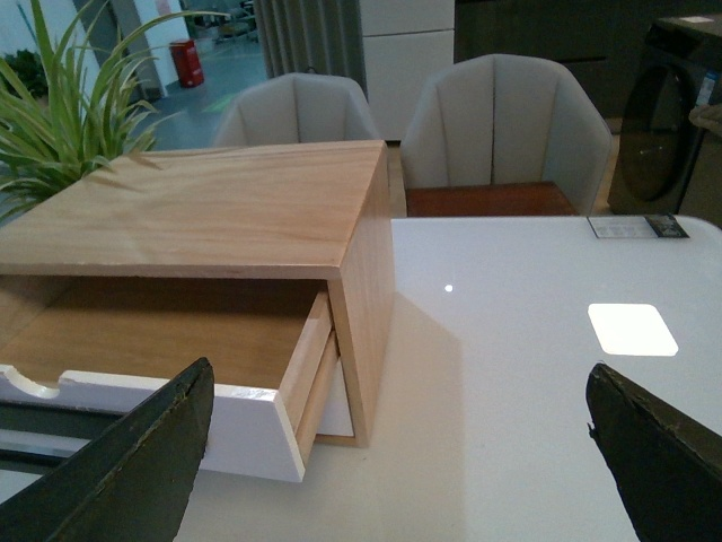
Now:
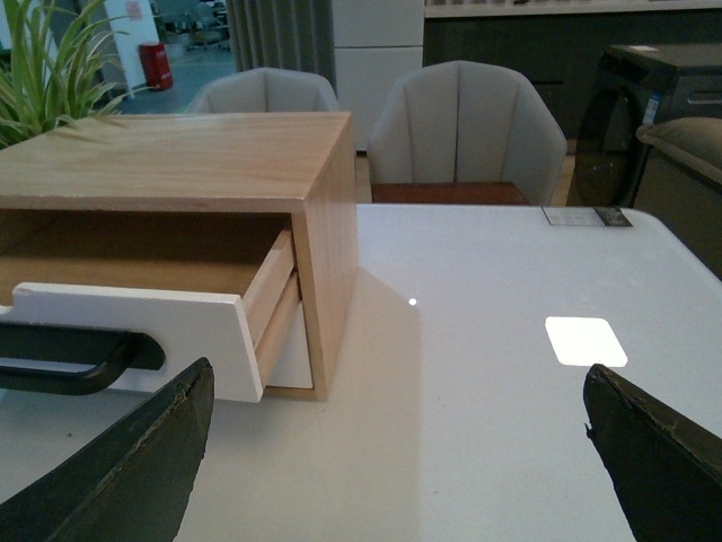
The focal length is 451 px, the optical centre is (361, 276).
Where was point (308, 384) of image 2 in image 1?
[349, 432]
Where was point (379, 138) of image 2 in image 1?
[412, 141]
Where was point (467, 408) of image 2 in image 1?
[513, 455]
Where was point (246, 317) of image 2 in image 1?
[286, 409]
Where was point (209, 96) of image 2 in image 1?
[239, 107]
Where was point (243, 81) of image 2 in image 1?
[272, 89]
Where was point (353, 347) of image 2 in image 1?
[393, 384]
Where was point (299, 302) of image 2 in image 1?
[337, 359]
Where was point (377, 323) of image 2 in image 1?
[416, 356]
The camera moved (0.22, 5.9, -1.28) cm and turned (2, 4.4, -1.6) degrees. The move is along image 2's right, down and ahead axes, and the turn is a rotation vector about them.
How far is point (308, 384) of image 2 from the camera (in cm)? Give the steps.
Match in image 1: (349, 432)
Lens distortion: small
With the camera's turn undone = (349, 432) rotated by (-2, -4.4, 1.6) degrees = (309, 450)
Disparity in y = 450 − 384 = 66 px
Pixels from centre = 450 − 276 = 174 px
Depth = (focal length × move down − pixels from centre × move ahead) ÷ disparity = (451 × 5.9 − 174 × (-1.28)) ÷ 66 = (2660.9 − (-222.72)) ÷ 66 = 2883.62 ÷ 66 = 43.7 cm
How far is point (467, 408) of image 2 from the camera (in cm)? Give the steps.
Match in image 1: (513, 455)
Lens distortion: small
With the camera's turn undone = (513, 455) rotated by (-2, -4.4, 1.6) degrees = (472, 473)
Disparity in y = 473 − 408 = 65 px
Pixels from centre = 473 − 276 = 197 px
Depth = (focal length × move down − pixels from centre × move ahead) ÷ disparity = (451 × 5.9 − 197 × (-1.28)) ÷ 65 = (2660.9 − (-252.16)) ÷ 65 = 2913.06 ÷ 65 = 44.8 cm
